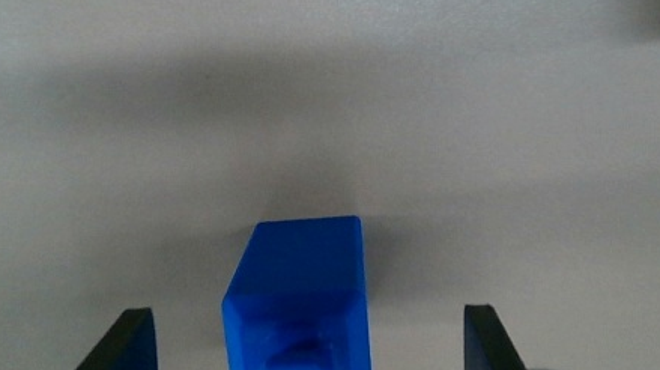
my fingertips and the blue block at (295,300), less than 2 inches apart?
Yes
